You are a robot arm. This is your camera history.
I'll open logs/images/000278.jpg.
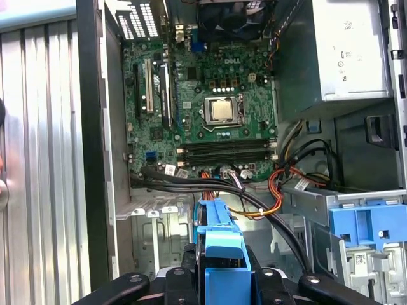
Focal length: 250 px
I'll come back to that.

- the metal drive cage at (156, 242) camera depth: 38.7 centimeters
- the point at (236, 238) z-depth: 12.0 centimeters
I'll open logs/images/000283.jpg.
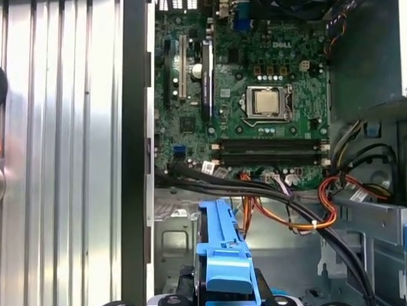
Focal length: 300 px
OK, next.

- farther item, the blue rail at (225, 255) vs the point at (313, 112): the point at (313, 112)
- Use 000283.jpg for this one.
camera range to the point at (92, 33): 44.0 centimeters
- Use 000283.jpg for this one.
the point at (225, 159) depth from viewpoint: 41.1 centimeters
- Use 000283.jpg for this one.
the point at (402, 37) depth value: 28.8 centimeters
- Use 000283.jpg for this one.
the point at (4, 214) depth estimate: 41.6 centimeters
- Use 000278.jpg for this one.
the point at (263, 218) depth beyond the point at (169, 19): 6.5 centimeters
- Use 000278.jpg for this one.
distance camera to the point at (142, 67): 41.3 centimeters
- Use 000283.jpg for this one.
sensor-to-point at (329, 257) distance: 36.9 centimeters
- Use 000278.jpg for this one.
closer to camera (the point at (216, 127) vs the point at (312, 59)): the point at (312, 59)
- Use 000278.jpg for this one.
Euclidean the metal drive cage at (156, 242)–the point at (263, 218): 18.2 centimeters
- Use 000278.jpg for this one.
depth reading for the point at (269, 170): 41.5 centimeters
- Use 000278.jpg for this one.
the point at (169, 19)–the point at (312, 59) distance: 20.9 centimeters
